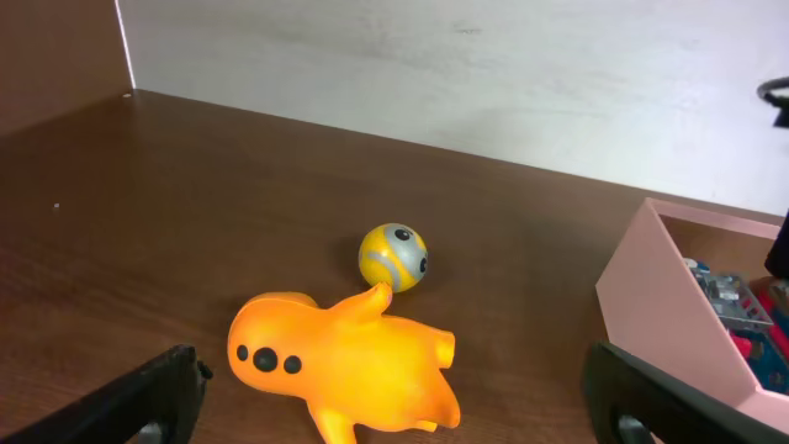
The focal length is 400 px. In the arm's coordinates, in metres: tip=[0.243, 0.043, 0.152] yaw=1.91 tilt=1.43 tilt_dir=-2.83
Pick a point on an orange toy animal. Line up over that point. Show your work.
Orange toy animal: pixel (347, 363)
Spot straight below the gripper: below the image
Error right in the image ~ -0.012 m
Error up in the image ~ 0.075 m
Image right, in the arm's axes = (cos(yaw), sin(yaw)) = (cos(1.91), sin(1.91)) = (-0.333, 0.943)
Image up, in the arm's axes = (-sin(yaw), cos(yaw)) = (-0.943, -0.333)
Move = error right * image right + error up * image up = -0.012 * (-0.333, 0.943) + 0.075 * (-0.943, -0.333) = (-0.067, -0.036) m
Goal = tip + move = (0.243, 0.043) + (-0.067, -0.036) = (0.176, 0.007) m
Distance to move = sqrt((-0.067)**2 + (-0.036)**2) = 0.076 m
Lined up to begin with (within 0.02 m)? 0.076 >= 0.02, so no
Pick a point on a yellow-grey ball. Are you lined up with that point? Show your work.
Yellow-grey ball: pixel (393, 257)
Spot straight below the gripper: below the image
Error right in the image ~ 0.013 m
Error up in the image ~ 0.179 m
Image right, in the arm's axes = (cos(yaw), sin(yaw)) = (cos(1.91), sin(1.91)) = (-0.333, 0.943)
Image up, in the arm's axes = (-sin(yaw), cos(yaw)) = (-0.943, -0.333)
Move = error right * image right + error up * image up = 0.013 * (-0.333, 0.943) + 0.179 * (-0.943, -0.333) = (-0.173, -0.047) m
Goal = tip + move = (0.243, 0.043) + (-0.173, -0.047) = (0.070, -0.004) m
Distance to move = sqrt((-0.173)**2 + (-0.047)**2) = 0.179 m
Lined up (within 0.02 m)? 0.179 >= 0.02, so no
